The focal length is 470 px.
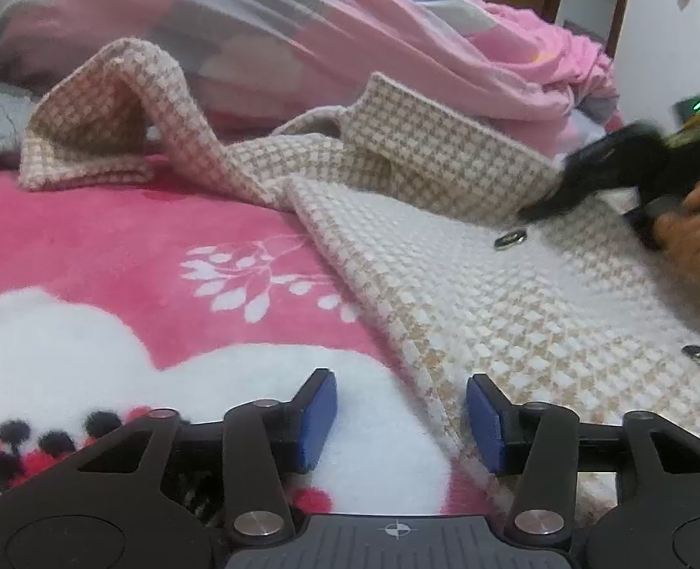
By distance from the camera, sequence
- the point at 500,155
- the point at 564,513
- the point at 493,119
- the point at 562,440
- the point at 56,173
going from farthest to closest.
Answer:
the point at 493,119 → the point at 500,155 → the point at 56,173 → the point at 562,440 → the point at 564,513

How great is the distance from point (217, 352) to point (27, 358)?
0.220 feet

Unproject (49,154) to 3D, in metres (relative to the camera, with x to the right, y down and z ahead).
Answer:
(-0.232, -0.096, 0.298)

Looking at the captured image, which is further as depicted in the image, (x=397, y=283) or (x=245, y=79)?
(x=245, y=79)

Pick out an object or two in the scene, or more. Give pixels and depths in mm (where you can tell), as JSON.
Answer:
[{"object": "checked jacket", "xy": [479, 262]}, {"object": "pink blanket", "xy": [80, 245], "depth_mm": 205}, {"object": "dark button", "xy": [511, 238]}, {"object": "pink quilt", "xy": [219, 10], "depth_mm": 427}]

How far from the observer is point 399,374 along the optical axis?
17.1cm

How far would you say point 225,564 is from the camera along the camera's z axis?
5.4 centimetres

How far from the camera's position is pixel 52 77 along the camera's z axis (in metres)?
0.413

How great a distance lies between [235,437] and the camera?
0.086m

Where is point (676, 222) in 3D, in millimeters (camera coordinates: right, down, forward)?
(207, -39, 249)

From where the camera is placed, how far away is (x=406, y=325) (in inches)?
7.11

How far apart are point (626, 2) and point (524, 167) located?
211.0cm

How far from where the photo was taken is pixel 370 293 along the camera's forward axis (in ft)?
0.680

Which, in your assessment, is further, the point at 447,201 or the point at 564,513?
the point at 447,201

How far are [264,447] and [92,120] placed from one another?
342mm

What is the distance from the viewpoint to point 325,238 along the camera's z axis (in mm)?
258

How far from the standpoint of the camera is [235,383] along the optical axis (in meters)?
0.146

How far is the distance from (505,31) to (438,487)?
659 millimetres
